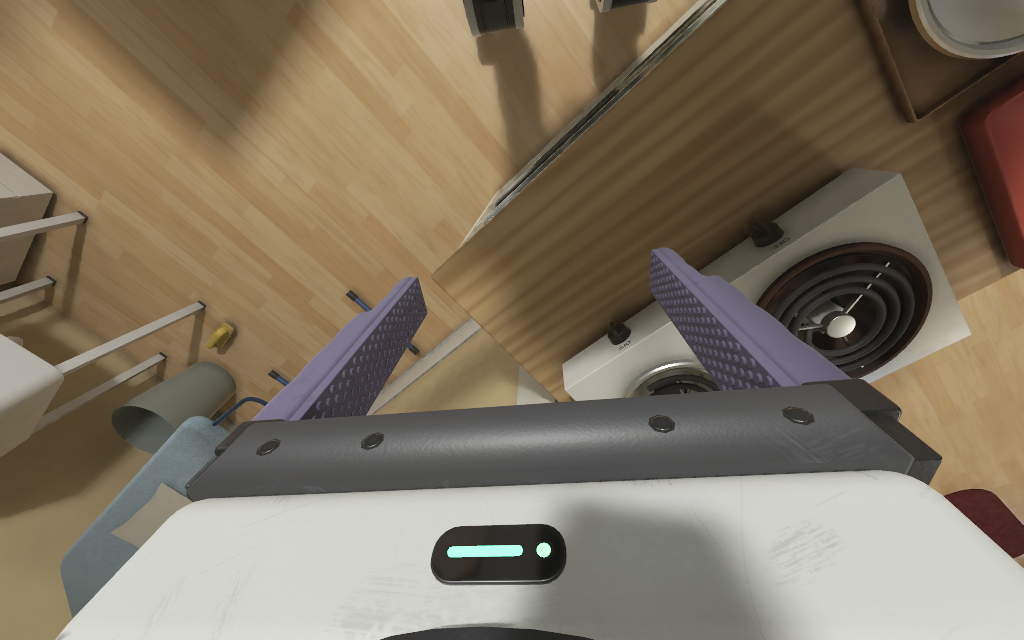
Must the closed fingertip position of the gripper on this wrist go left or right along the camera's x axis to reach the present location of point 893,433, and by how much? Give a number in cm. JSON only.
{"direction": "right", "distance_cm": 6.5}

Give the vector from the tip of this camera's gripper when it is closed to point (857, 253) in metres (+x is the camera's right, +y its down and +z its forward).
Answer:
(0.362, -0.051, 0.187)

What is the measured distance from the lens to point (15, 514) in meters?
1.237

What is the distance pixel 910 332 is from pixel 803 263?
16.9 cm

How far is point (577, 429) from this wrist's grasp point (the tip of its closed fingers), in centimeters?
14.2

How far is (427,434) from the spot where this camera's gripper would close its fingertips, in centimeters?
14.2

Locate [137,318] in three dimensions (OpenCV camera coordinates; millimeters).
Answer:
(-1678, -7, 1630)

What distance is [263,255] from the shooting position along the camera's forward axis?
1450mm

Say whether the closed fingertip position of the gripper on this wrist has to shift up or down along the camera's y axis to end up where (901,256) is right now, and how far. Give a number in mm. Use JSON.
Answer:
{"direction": "up", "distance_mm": 46}

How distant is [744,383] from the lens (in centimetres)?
10.7

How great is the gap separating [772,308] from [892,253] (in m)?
0.118

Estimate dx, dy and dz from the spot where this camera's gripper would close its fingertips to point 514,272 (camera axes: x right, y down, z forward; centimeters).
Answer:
(-0.8, -4.5, 29.9)

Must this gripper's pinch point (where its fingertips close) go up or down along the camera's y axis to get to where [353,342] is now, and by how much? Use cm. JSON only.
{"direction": "down", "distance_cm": 3.0}

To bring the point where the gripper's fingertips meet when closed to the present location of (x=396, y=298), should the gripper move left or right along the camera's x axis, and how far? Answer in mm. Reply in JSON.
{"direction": "left", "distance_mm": 69}

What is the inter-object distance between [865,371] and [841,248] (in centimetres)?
17.8

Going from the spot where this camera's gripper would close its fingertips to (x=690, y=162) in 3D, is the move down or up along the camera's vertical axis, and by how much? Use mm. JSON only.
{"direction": "up", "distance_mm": 165}

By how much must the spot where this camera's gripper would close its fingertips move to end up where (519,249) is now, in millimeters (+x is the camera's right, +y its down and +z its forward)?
(-1, -74, 284)

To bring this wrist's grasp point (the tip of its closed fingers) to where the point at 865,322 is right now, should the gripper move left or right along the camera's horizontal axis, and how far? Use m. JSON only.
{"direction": "right", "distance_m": 0.425}

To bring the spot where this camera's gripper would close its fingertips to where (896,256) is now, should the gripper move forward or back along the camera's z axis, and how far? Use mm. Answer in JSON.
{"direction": "forward", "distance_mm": 181}

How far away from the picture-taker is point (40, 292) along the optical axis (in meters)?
1.600
